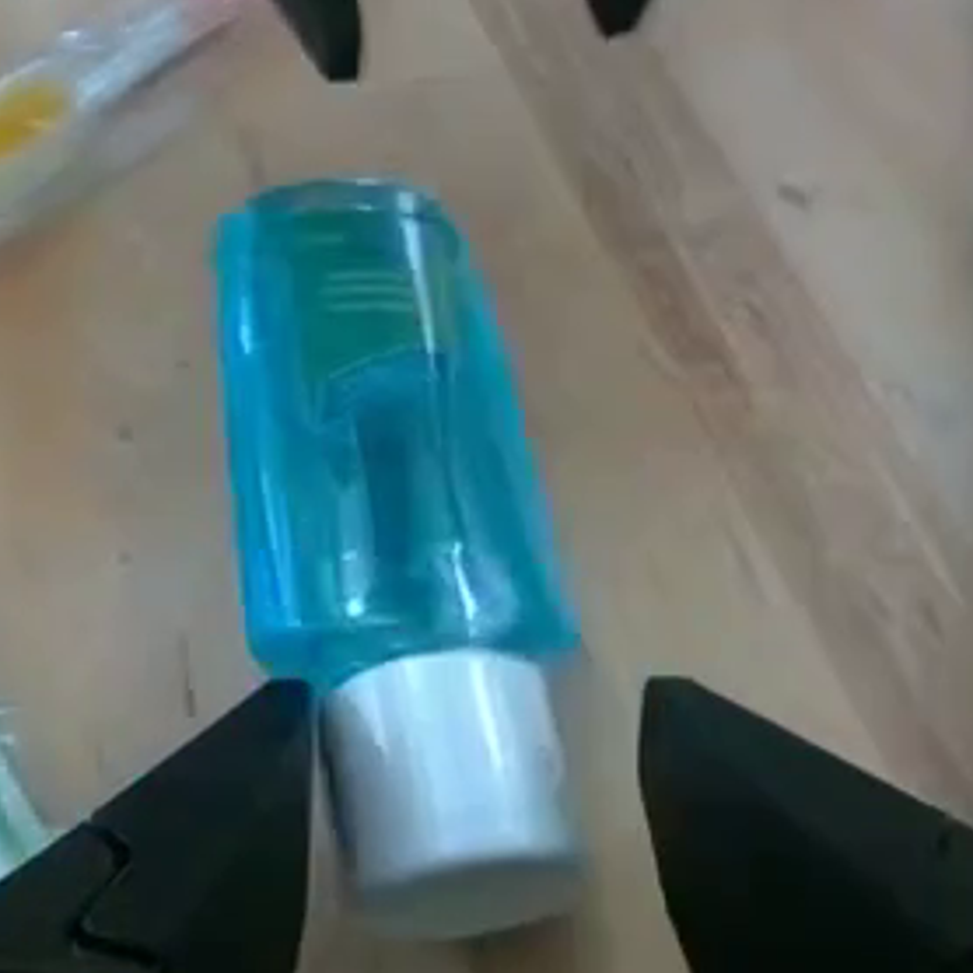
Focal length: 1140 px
* **estimated width of the blue tube:** 0.034 m
* **depth of the blue tube:** 0.115 m
